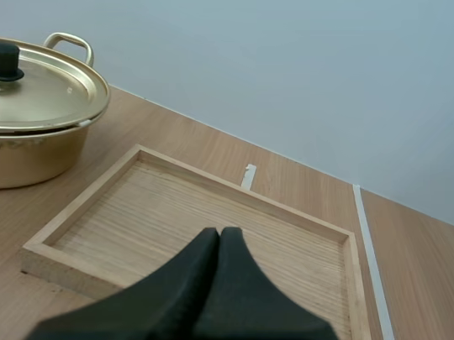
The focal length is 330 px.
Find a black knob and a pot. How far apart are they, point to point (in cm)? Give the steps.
Black knob: pixel (2, 54), depth ~ 26.0 cm
Pot: pixel (48, 96), depth ~ 28.1 cm
Difference across the image ~ 3.8 cm
Depth difference = 28.1 - 26.0 = 2.1 cm
Total distance = sqrt(difference across the image**2 + depth difference**2) = sqrt(3.8**2 + 2.1**2) = 4.3 cm
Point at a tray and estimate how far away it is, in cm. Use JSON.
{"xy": [139, 213], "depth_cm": 29.5}
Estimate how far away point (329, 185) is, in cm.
48.1
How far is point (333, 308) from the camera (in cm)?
28.6
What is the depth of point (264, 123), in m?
0.483
